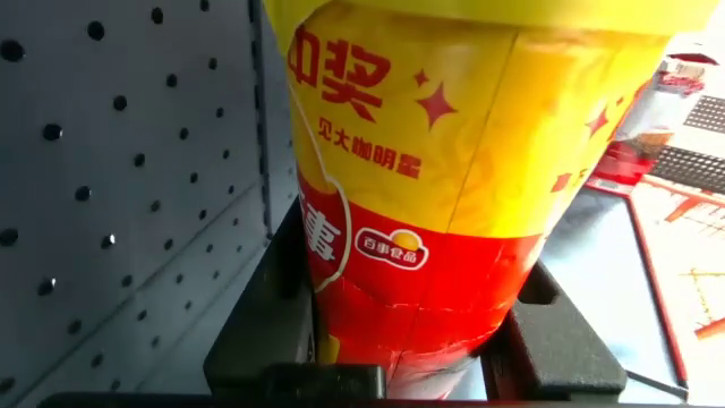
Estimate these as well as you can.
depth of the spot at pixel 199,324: 9 in
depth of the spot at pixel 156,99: 6 in
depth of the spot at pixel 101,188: 5 in
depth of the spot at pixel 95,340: 6 in
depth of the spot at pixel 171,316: 8 in
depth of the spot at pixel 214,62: 7 in
